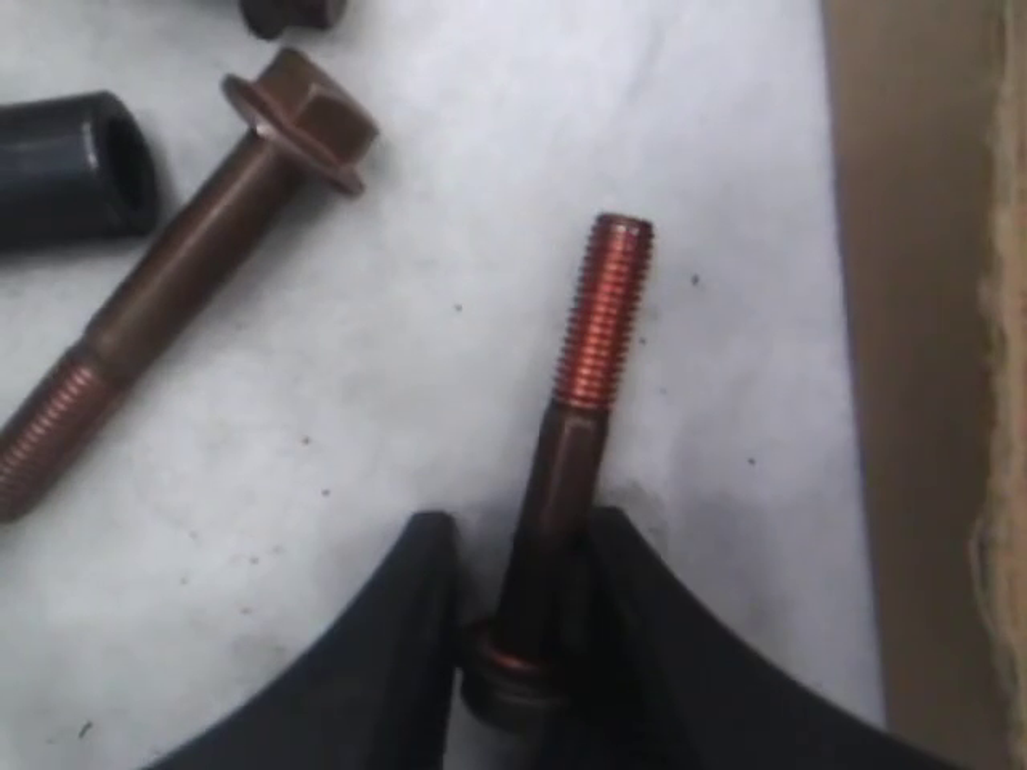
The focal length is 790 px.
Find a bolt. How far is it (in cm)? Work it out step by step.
Position in the image: (511, 677)
Edges: (506, 726), (605, 214)
Size in pixels = √((605 − 506)² + (726 − 214)²) = 521 px
True size ≈ 7.0 cm
Distance from the camera = focal length × true size ÷ size in pixels = 790 × 7.0 ÷ 521 = 10.6 cm
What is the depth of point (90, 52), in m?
0.10
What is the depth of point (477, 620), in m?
0.12
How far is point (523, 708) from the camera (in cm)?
10.5
